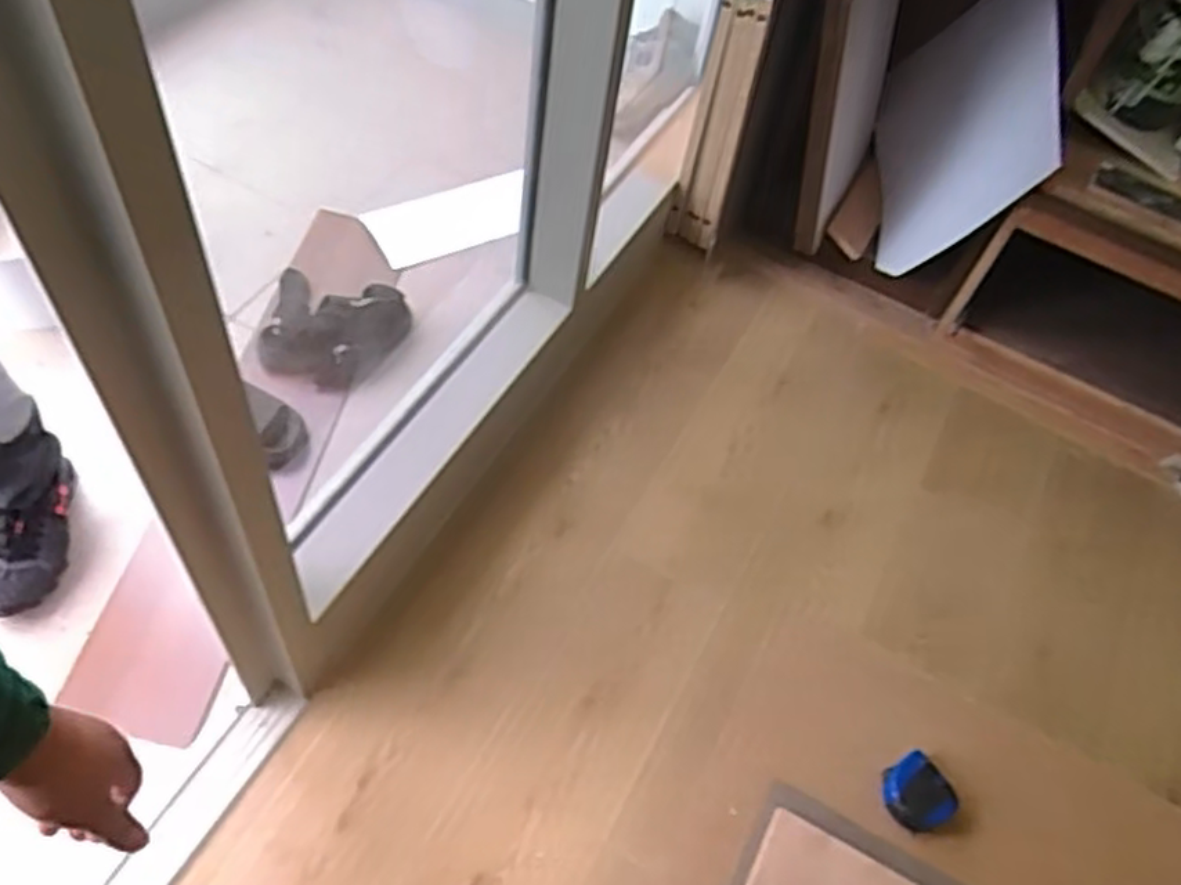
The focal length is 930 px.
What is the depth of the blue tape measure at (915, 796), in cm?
106.8
